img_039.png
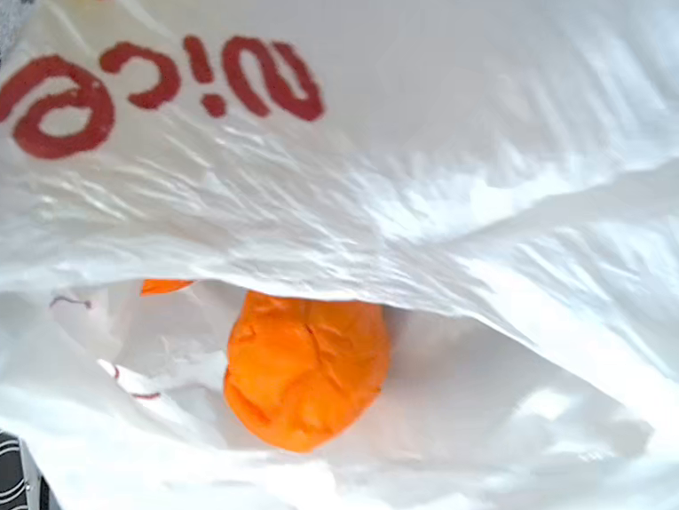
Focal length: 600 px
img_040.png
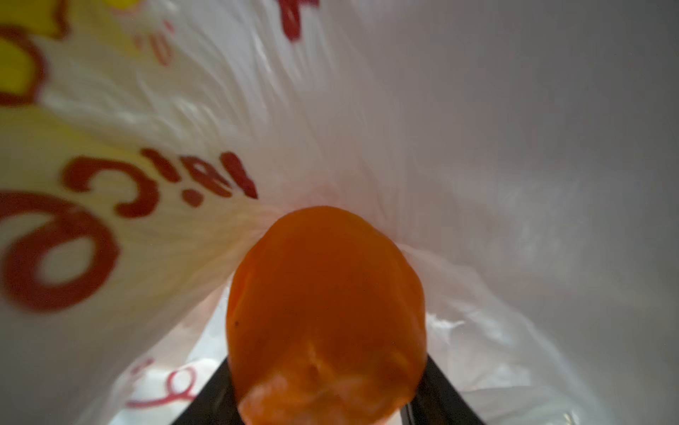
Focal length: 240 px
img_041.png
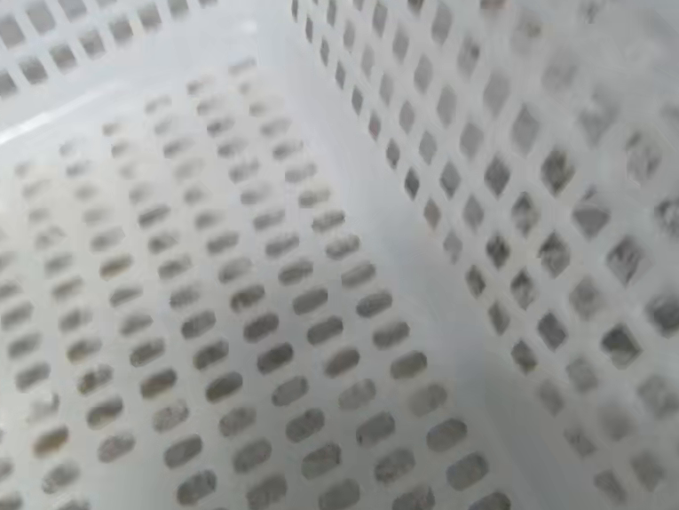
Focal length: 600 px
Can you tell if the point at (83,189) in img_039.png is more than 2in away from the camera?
yes
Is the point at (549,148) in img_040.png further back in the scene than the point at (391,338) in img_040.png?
yes
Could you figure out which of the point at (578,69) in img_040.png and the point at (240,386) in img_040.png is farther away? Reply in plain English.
The point at (578,69) in img_040.png is farther.
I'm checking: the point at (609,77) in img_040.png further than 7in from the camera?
no
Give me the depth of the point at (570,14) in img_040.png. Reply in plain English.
Approximately 4.0in.
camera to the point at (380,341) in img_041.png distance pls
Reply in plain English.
Approximately 6.8in.
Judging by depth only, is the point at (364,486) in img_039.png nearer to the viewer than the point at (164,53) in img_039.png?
no
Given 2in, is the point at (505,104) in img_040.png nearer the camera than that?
no
